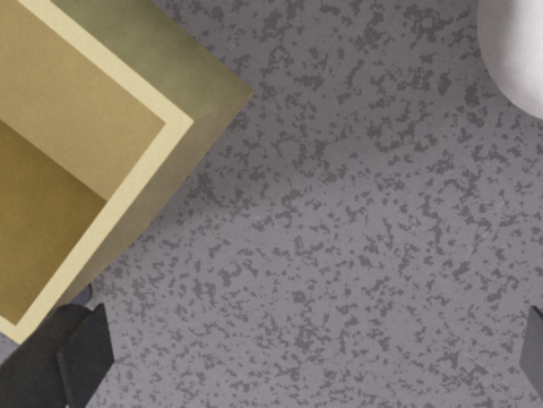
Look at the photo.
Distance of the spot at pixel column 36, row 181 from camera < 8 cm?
No.
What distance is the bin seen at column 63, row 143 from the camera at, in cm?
That's 18 cm.
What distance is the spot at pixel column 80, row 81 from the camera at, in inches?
The camera is 7 in from the spot at pixel column 80, row 81.
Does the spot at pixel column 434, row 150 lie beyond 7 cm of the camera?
Yes.
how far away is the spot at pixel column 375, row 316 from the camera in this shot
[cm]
Looks like 19 cm.
